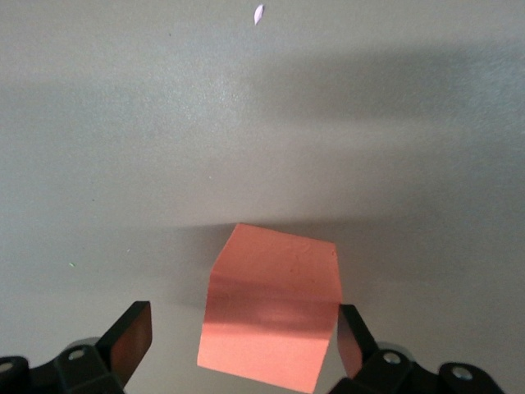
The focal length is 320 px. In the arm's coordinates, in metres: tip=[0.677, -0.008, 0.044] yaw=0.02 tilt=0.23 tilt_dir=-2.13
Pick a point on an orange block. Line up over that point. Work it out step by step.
Orange block: at (274, 300)
Spot straight below the gripper: (245, 320)
Gap right in the picture ≈ 0.016 m
Gap up in the picture ≈ 0.020 m
Picture right, in the arm's axes = (cos(yaw), sin(yaw)) = (cos(0.02), sin(0.02)) = (1.000, 0.020)
Picture up, in the arm's axes = (-sin(yaw), cos(yaw)) = (-0.020, 1.000)
Move = gap right × picture right + gap up × picture up = 0.016 × (1.000, 0.020) + 0.020 × (-0.020, 1.000) = (0.016, 0.020) m
Target = tip + move = (0.677, -0.008) + (0.016, 0.020) = (0.693, 0.012) m
Length of the move = √(0.016² + 0.020²) = 0.026 m
Lined up already (within 0.02 m)? 0.026 ≥ 0.02, so no
